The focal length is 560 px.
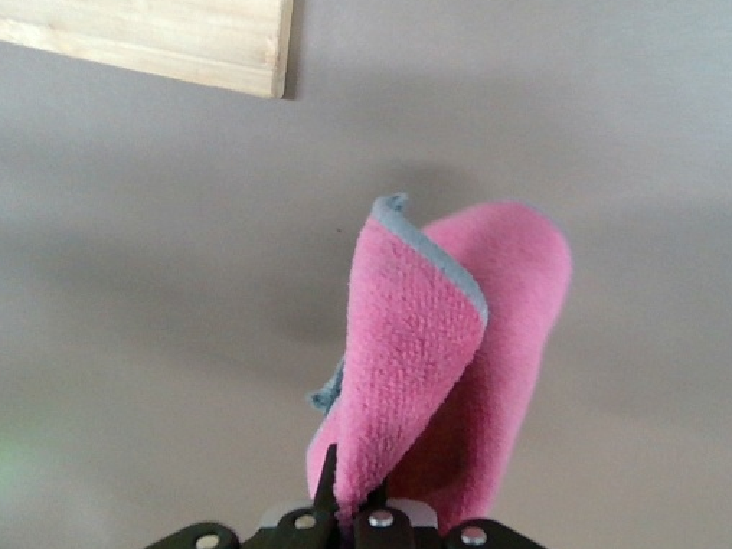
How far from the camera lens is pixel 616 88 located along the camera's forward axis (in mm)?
328

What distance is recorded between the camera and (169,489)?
0.58 meters

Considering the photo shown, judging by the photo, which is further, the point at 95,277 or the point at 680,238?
the point at 95,277

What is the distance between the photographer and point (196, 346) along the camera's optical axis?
0.51 meters

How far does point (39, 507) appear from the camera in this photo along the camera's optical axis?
661 mm

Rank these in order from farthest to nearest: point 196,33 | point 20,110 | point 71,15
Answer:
point 20,110 → point 71,15 → point 196,33

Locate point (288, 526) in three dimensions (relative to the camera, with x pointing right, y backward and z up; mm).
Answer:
(-16, -117, -52)

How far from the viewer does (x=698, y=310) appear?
13.90 inches

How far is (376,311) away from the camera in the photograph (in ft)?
0.46

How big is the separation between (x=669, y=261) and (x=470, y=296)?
269 millimetres

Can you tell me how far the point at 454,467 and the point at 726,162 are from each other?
0.918ft

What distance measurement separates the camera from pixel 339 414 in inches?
6.17

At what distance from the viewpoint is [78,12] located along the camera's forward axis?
416 mm

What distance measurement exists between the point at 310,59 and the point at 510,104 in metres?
0.14

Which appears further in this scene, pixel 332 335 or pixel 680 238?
pixel 332 335

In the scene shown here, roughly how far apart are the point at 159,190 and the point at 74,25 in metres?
0.13

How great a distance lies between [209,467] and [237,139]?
0.32 meters

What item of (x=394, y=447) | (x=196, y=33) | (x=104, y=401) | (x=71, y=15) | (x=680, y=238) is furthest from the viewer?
(x=104, y=401)

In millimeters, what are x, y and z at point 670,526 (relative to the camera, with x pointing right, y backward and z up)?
(231, -409, -191)

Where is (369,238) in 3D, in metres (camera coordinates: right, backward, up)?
(0.001, -0.149, 0.010)

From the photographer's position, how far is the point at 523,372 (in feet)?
0.54

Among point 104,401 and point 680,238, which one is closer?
point 680,238

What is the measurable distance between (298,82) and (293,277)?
148mm
